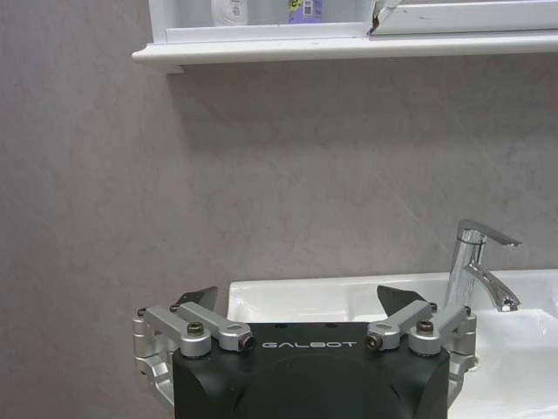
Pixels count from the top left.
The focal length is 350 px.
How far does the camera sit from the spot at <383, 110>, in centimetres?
55.8 centimetres
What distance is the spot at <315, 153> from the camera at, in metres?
0.576 metres
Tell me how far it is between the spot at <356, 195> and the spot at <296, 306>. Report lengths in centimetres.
22.4 centimetres
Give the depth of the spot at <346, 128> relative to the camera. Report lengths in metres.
0.566 metres
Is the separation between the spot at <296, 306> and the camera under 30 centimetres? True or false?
False
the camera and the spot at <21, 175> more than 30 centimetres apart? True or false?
True
